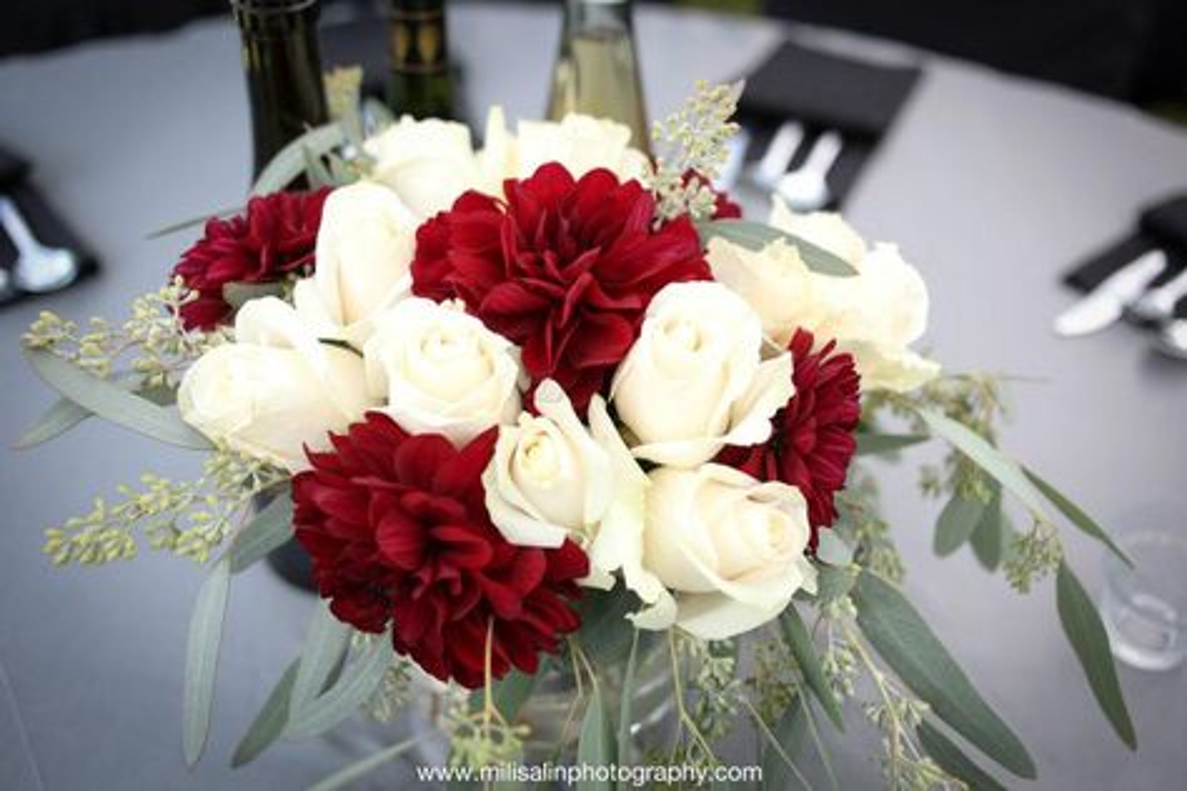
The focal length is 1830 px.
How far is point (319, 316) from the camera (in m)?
0.72
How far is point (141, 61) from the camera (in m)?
1.39
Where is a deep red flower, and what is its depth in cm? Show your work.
Pixel: (429, 554)
Endpoints: (309, 454), (554, 652)
Apparent size = sqrt((554 - 309)**2 + (652 - 454)**2) = 315 px
Real size ~ 11.5 cm
Distance from the camera = focal length * real size / apparent size = 1830 * 11.5 / 315 = 66.8 cm
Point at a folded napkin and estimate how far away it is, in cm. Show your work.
Pixel: (825, 103)
Endpoints: (742, 96), (897, 113)
Apparent size = sqrt((897 - 742)**2 + (113 - 96)**2) = 156 px
Real size ~ 11.2 cm
Distance from the camera = focal length * real size / apparent size = 1830 * 11.2 / 156 = 131.4 cm
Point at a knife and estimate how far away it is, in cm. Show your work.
Pixel: (1110, 296)
Endpoints: (1060, 334), (1165, 254)
Apparent size = sqrt((1165 - 1060)**2 + (334 - 254)**2) = 132 px
Real size ~ 8.3 cm
Distance from the camera = focal length * real size / apparent size = 1830 * 8.3 / 132 = 115.1 cm
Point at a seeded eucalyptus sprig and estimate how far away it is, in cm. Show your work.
Pixel: (694, 151)
Endpoints: (664, 221), (717, 86)
Apparent size = sqrt((717 - 664)**2 + (221 - 86)**2) = 145 px
Real size ~ 6.0 cm
Distance from the camera = focal length * real size / apparent size = 1830 * 6.0 / 145 = 75.7 cm
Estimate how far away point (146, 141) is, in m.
1.29
